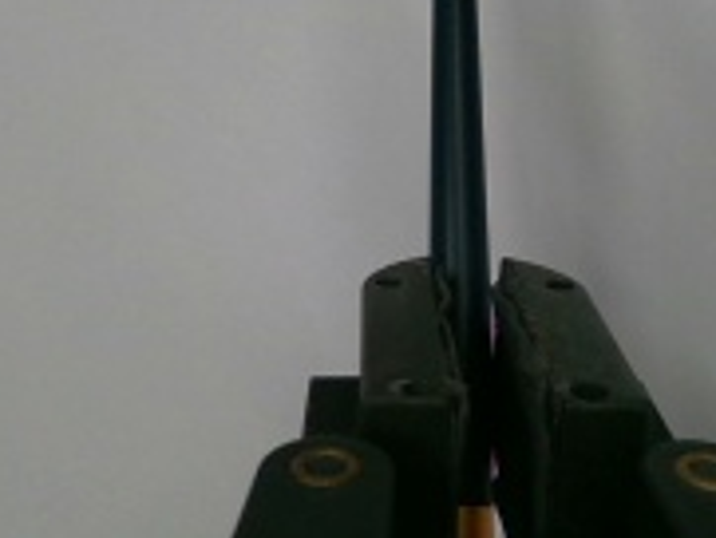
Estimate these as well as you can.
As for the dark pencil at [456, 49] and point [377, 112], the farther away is point [377, 112].
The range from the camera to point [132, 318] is 164 mm.
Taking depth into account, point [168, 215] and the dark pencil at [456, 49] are 83 mm apart.
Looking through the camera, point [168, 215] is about 169 mm away.
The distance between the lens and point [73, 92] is 181 mm.
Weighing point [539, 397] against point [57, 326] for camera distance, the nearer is point [539, 397].
